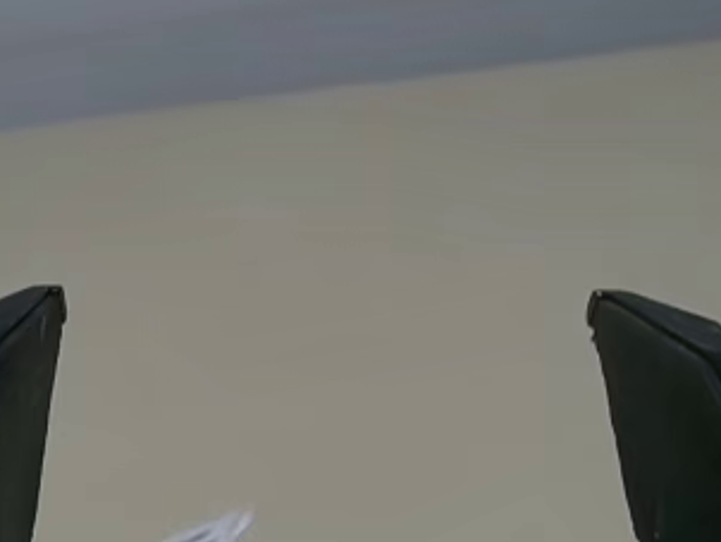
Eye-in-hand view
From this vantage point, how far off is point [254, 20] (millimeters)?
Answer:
The camera is 1226 millimeters from point [254, 20].
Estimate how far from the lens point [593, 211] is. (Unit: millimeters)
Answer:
Roughly 605 millimeters from the viewpoint.
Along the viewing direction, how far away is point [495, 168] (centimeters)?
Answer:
Approximately 69.4 centimeters.
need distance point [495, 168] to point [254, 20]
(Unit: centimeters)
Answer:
Just about 63.5 centimeters.
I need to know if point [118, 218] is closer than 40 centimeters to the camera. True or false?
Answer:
false
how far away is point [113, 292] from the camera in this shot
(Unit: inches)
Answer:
I'd say 21.3 inches.
